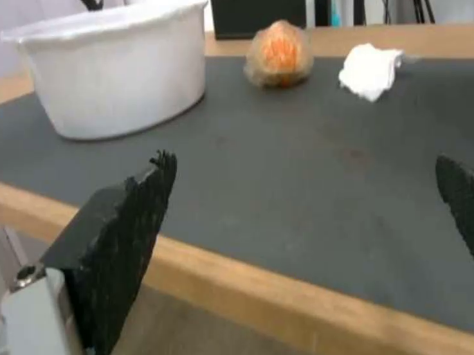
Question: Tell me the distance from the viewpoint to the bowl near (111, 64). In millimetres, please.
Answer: 313 mm

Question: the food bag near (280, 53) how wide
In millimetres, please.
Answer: 86 mm

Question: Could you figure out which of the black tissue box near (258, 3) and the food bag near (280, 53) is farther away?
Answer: The black tissue box

